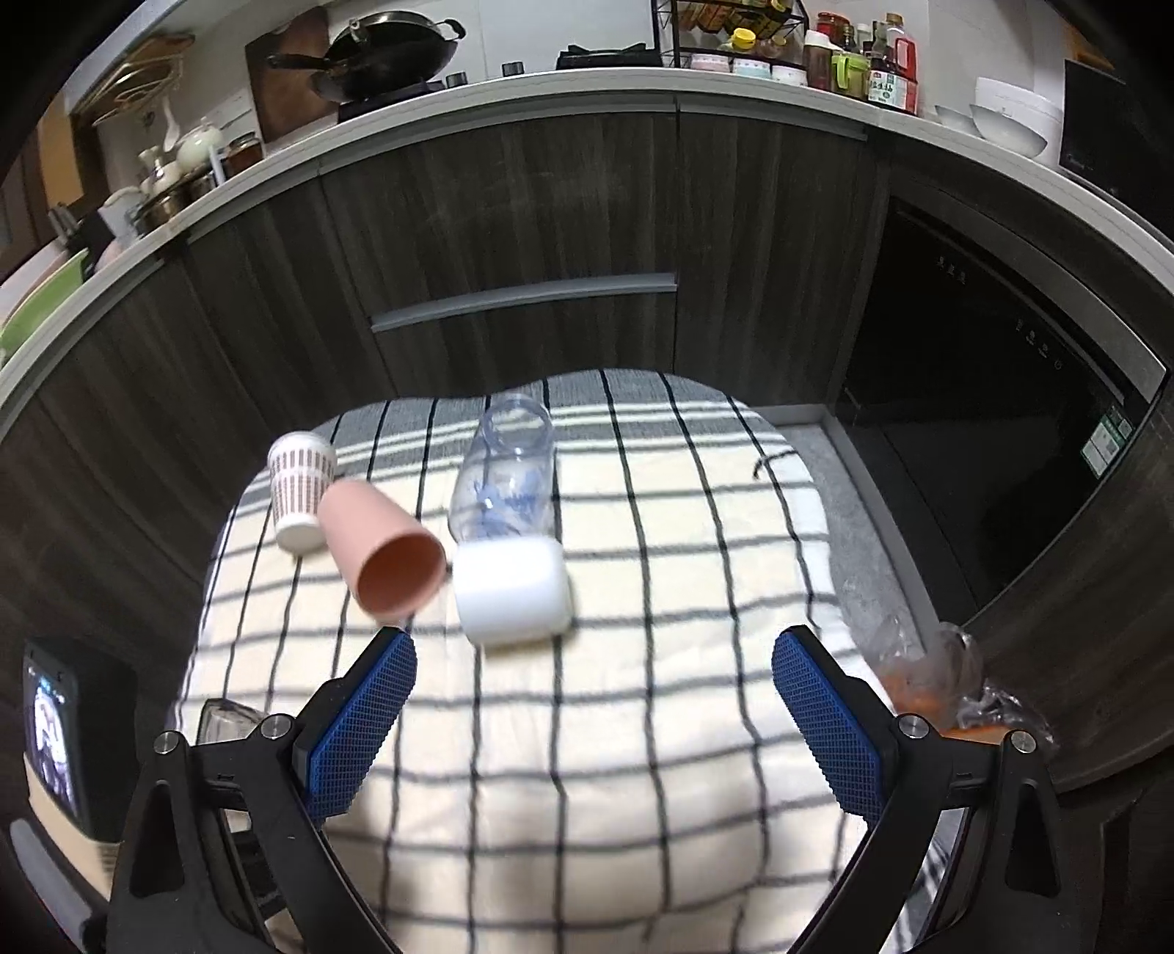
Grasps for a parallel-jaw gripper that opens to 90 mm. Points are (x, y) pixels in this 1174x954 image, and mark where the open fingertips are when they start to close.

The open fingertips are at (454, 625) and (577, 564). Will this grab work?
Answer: Yes

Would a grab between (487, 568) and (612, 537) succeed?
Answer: No

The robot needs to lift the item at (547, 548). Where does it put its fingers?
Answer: [[453, 602], [586, 582]]

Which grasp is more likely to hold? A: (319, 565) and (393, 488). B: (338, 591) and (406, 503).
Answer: A

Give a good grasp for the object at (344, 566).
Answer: [[313, 555], [382, 480]]

